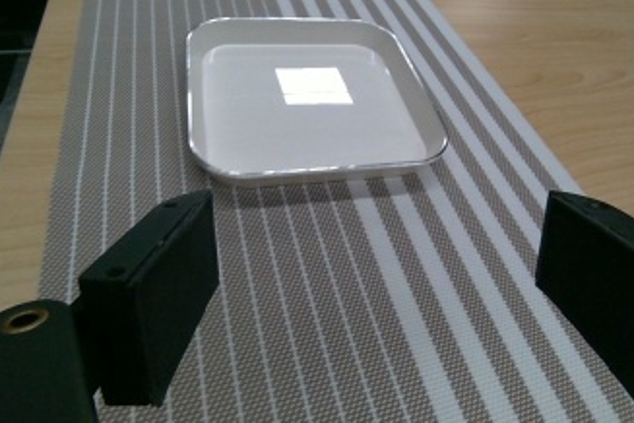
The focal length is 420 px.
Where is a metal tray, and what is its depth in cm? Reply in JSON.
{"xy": [311, 107], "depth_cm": 28.0}
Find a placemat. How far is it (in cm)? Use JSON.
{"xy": [382, 321], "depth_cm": 19.3}
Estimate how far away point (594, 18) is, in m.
0.439
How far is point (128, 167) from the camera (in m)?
0.226
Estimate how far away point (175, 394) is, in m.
0.162
